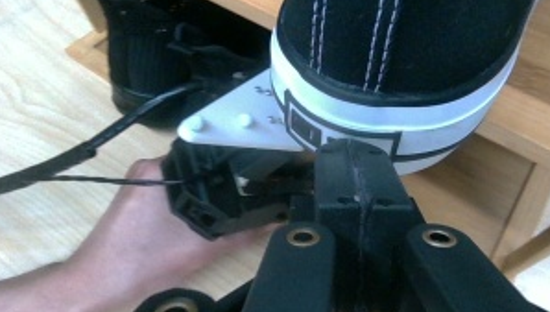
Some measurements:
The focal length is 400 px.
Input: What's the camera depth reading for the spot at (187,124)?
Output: 17.5 centimeters
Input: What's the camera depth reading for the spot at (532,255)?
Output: 24.0 centimeters
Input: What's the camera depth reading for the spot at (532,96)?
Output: 14.1 centimeters
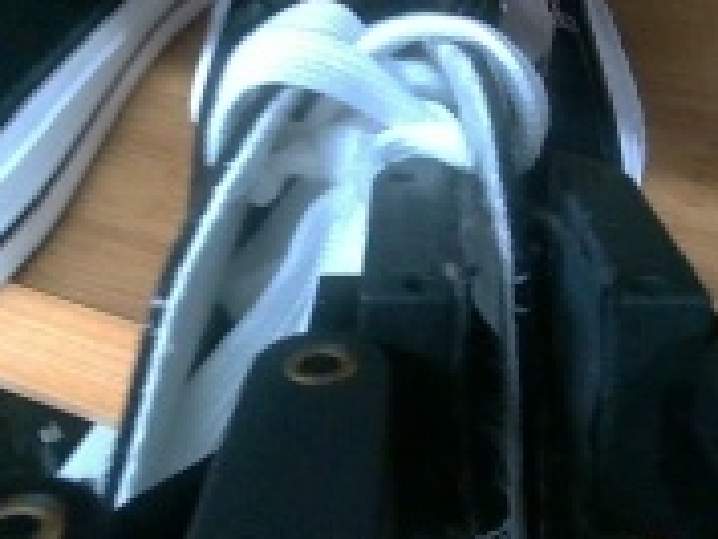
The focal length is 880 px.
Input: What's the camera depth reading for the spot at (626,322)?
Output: 7.6 centimeters
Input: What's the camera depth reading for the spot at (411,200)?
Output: 9.5 centimeters
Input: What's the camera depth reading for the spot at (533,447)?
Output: 8.7 centimeters
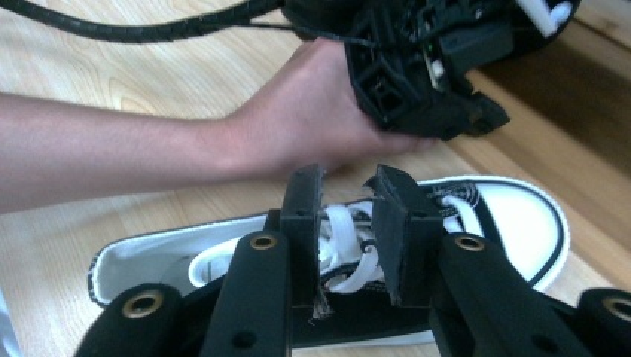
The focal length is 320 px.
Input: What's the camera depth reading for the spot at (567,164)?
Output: 24.5 centimeters
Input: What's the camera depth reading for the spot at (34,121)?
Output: 14.6 centimeters
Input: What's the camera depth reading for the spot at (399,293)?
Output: 7.9 centimeters
